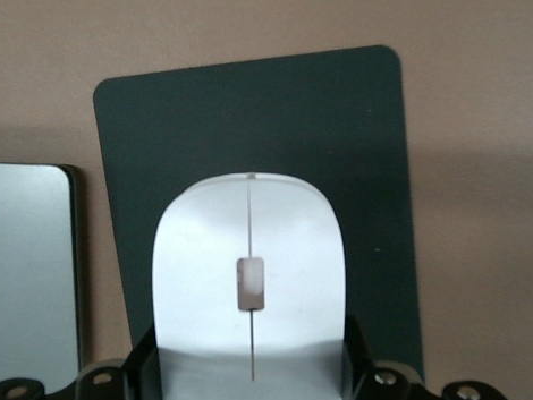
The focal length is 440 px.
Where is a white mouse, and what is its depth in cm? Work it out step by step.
Pixel: (248, 244)
Opposite edges: (154, 313), (344, 313)
Size in pixels = 344 - 154 = 190 px
True size ≈ 5.4 cm
Distance = focal length × true size / size in pixels = 440 × 5.4 / 190 = 12.5 cm
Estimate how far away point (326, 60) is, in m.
0.230
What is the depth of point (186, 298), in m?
0.122
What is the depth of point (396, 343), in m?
0.247
